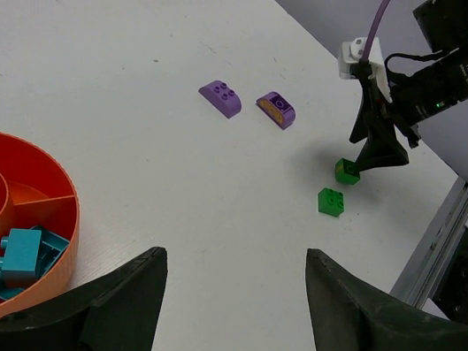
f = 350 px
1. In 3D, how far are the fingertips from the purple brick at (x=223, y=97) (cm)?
40.7 centimetres in a straight line.
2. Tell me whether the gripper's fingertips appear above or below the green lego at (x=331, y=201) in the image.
The gripper's fingertips appear below the green lego at (x=331, y=201) in the image.
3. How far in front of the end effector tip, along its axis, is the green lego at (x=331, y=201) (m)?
That'd be 0.249 metres.
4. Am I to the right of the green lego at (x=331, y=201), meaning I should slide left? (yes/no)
no
